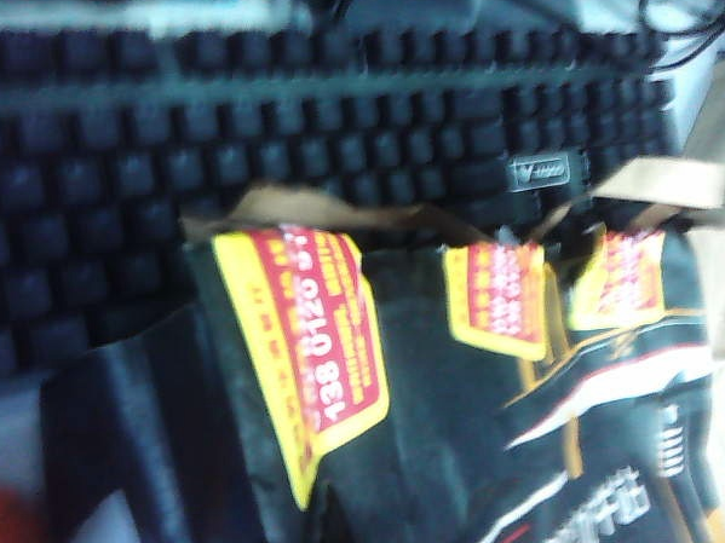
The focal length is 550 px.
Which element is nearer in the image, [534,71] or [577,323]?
[577,323]

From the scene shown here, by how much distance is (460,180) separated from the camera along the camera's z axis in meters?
0.288

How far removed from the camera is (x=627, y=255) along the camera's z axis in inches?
9.20

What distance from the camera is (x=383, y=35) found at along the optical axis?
0.265 metres

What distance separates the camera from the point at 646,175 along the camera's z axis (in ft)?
0.763

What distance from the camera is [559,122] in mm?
317

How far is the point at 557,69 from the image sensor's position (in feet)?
1.048

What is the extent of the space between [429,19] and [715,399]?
0.236 meters

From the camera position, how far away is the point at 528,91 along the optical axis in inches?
12.01

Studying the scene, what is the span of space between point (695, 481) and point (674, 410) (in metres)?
0.034

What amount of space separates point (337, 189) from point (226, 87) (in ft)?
0.210

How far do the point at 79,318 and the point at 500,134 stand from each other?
22.3cm

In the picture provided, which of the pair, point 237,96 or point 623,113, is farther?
point 623,113

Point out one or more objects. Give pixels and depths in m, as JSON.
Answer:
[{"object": "black keyboard", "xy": [274, 114], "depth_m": 0.243}]

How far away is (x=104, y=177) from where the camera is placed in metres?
0.214

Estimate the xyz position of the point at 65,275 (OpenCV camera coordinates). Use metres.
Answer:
(-0.111, 0.001, 0.208)

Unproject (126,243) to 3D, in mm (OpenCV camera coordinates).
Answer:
(-92, -11, 217)
